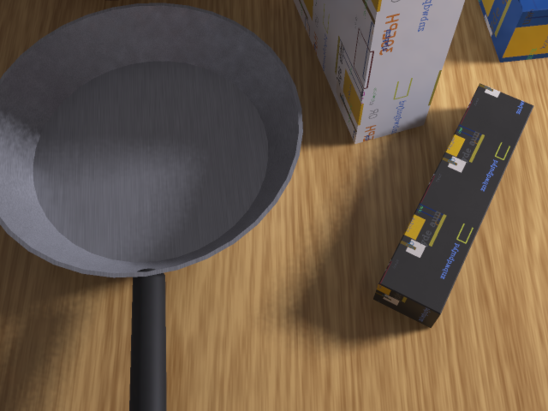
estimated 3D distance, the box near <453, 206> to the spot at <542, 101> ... 155 mm
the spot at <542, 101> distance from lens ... 539 mm
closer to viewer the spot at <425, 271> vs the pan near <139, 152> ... the spot at <425, 271>
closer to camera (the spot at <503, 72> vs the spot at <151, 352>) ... the spot at <151, 352>
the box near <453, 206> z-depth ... 459 mm
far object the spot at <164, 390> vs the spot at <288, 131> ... the spot at <288, 131>
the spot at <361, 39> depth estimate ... 432 mm
